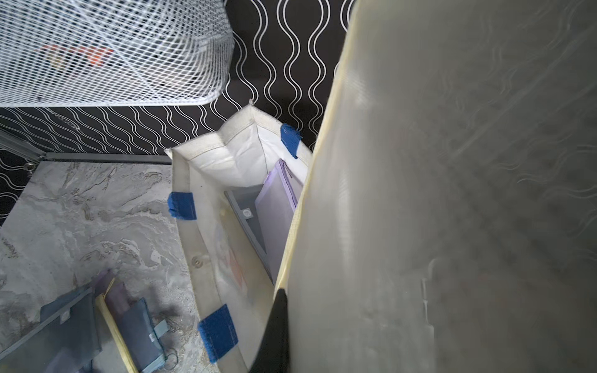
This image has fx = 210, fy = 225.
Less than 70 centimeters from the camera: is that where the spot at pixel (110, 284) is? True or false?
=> true
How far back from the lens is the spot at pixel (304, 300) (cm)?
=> 8.7 centimeters
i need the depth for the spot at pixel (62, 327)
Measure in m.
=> 0.424 meters
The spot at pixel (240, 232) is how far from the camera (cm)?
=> 37.4 centimeters
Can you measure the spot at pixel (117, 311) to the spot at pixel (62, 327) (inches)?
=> 4.5 inches
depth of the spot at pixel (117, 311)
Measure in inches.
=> 16.7 inches
